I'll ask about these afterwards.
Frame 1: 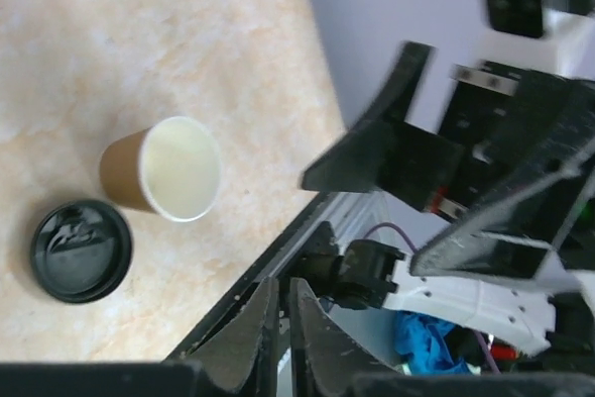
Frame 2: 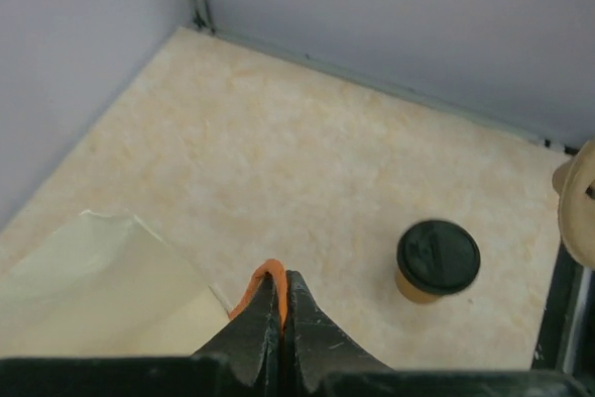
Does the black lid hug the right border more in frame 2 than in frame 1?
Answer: yes
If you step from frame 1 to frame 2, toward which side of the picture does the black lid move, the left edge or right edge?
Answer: right edge
